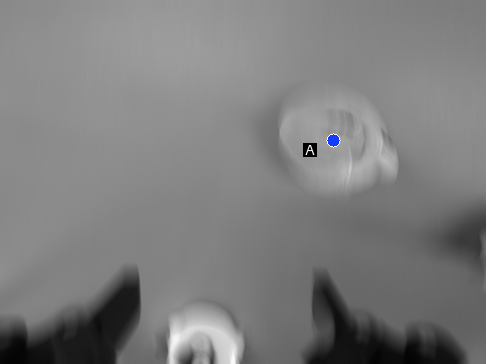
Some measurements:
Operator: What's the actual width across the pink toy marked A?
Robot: approximately 6.2 inches
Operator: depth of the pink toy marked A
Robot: approximately 15.6 inches
